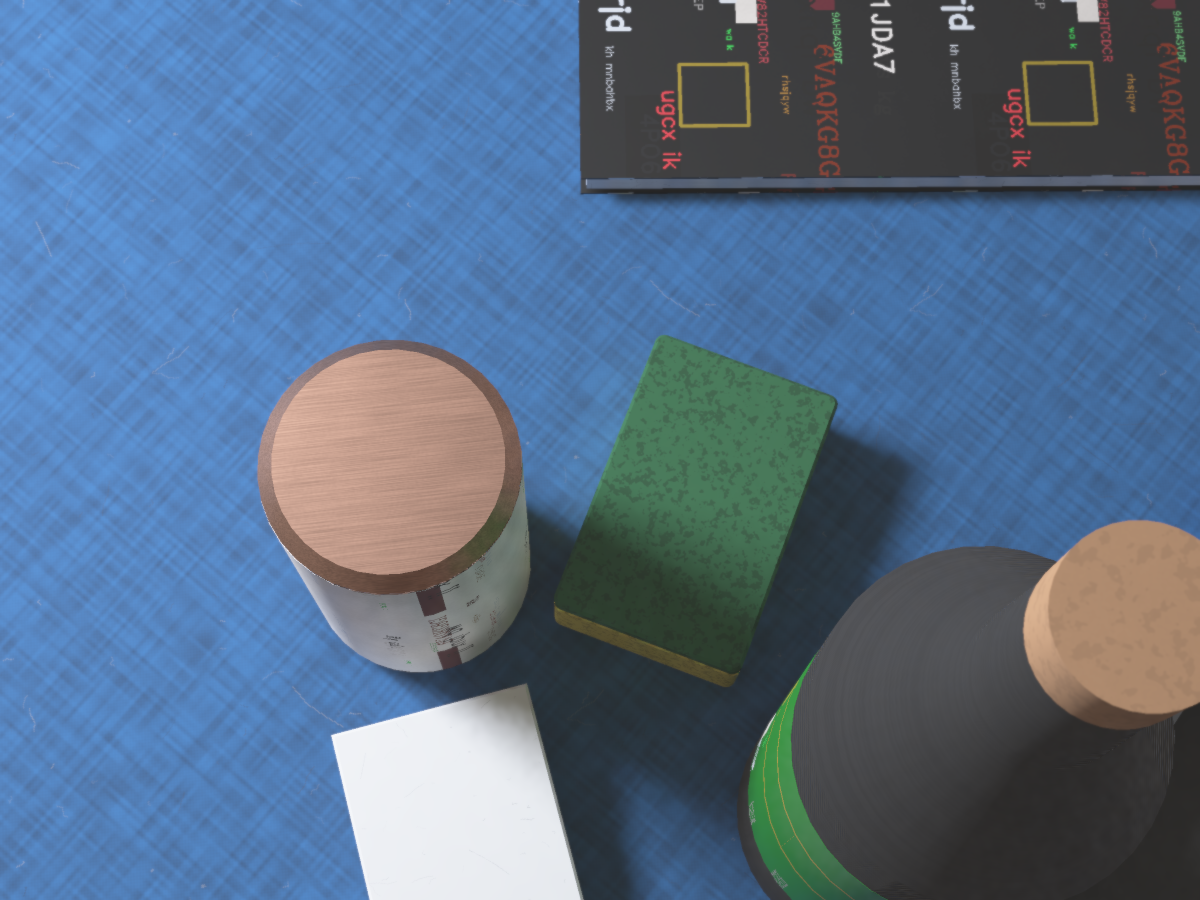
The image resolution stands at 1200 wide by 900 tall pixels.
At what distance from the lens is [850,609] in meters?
0.420

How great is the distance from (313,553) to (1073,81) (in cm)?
31.0

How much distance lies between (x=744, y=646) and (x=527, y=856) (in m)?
0.086

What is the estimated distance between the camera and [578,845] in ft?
1.936

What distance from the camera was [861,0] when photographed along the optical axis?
654 millimetres

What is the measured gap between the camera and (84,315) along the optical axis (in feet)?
2.078

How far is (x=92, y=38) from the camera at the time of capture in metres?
0.660

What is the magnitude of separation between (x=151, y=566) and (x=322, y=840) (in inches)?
3.91

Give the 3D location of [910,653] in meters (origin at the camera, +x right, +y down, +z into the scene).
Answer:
(0.060, 0.039, 0.386)

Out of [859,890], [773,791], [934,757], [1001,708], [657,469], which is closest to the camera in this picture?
[1001,708]

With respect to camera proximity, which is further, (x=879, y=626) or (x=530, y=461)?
(x=530, y=461)

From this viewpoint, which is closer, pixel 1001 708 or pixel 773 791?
pixel 1001 708

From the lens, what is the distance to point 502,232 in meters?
0.643

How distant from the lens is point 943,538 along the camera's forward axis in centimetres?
61.8

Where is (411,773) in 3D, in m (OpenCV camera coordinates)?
(-0.054, 0.092, 0.570)

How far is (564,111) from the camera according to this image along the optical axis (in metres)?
0.655
